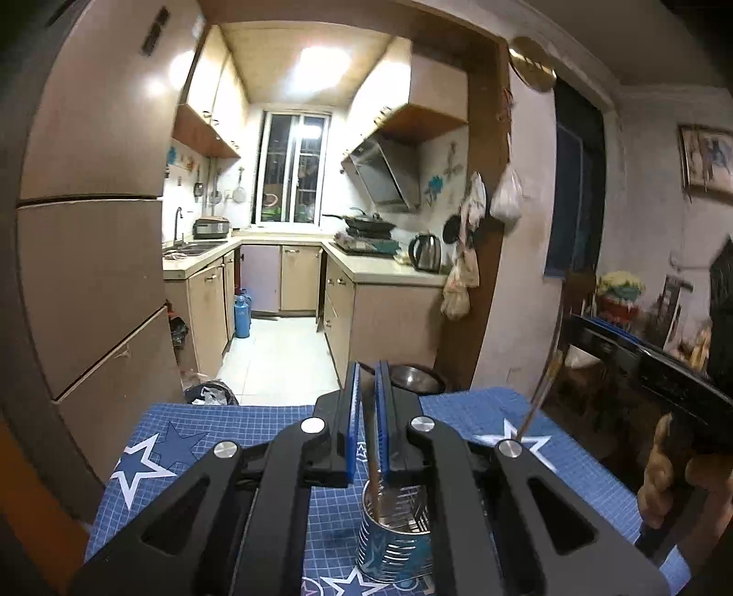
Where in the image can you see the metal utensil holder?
(394, 546)

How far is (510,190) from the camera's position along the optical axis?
3.346ft

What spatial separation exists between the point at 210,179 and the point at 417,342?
8.741 ft

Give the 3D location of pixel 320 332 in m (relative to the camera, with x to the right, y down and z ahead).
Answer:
(-0.440, 0.263, 2.585)

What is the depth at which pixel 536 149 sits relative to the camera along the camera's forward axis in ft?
3.449

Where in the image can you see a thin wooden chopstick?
[374,477]

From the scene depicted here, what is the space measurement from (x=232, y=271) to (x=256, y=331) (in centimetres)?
61.6

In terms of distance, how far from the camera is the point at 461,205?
3.973ft

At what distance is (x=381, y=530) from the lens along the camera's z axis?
15.8 centimetres

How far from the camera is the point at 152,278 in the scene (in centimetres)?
66.1

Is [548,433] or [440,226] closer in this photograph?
[548,433]

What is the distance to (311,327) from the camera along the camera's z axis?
264.1 centimetres

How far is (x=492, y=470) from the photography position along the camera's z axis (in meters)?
0.061

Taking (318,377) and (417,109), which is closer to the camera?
(417,109)

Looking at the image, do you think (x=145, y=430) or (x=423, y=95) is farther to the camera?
(x=423, y=95)

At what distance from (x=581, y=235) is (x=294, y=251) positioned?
2.417 m

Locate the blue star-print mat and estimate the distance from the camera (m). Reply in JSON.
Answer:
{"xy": [183, 440], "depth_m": 0.335}

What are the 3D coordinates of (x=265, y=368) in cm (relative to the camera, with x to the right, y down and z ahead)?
(-73.4, 45.8, 187.3)

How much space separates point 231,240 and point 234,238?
0.582 feet

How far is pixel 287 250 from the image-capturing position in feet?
8.456
